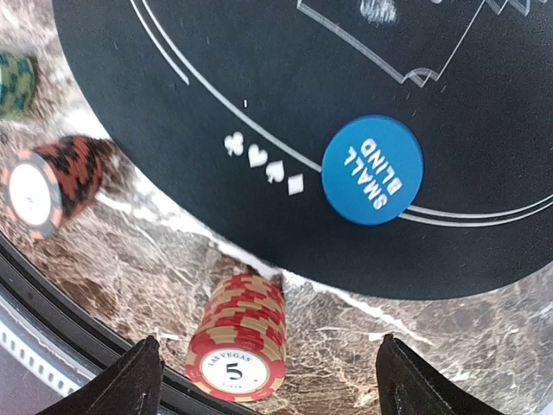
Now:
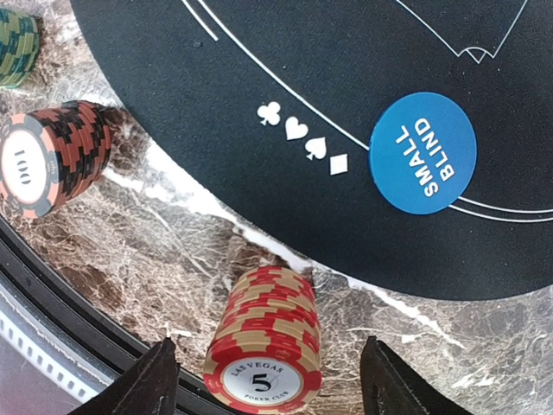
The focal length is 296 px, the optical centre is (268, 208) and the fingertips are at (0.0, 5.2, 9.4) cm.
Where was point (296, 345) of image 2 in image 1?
[260, 337]
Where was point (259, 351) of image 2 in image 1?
[229, 343]
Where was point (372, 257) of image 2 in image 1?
[332, 263]
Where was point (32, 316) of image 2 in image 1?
[33, 327]
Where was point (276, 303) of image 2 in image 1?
[244, 304]
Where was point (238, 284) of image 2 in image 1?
[216, 291]
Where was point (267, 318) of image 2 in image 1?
[236, 316]
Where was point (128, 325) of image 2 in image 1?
[122, 331]
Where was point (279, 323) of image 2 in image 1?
[246, 320]
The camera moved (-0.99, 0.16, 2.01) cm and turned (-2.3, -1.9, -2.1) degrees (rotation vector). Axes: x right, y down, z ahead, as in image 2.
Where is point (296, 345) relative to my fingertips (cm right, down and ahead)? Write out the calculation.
Match in image 1: (260, 337)
Lens distortion: too large to triangulate
Estimated depth ~ 8.4 cm
Right of the camera ~ 0.9 cm
Down from the camera ~ 4.2 cm
Offset = (right, down, depth) - fingertips = (0.9, 4.2, 8.4) - (0.0, 5.2, 9.4) = (0.9, -1.0, -1.0) cm
Is that point where the fingertips would close? maybe
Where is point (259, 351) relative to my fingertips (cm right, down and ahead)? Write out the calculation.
Match in image 1: (229, 343)
Lens distortion: too large to triangulate
Estimated depth ~ 8.1 cm
Right of the camera ~ -0.3 cm
Down from the camera ~ 4.3 cm
Offset = (right, down, depth) - fingertips = (-0.3, 4.3, 8.1) - (0.0, 5.2, 9.4) = (-0.3, -0.9, -1.3) cm
Is that point where the fingertips would close? maybe
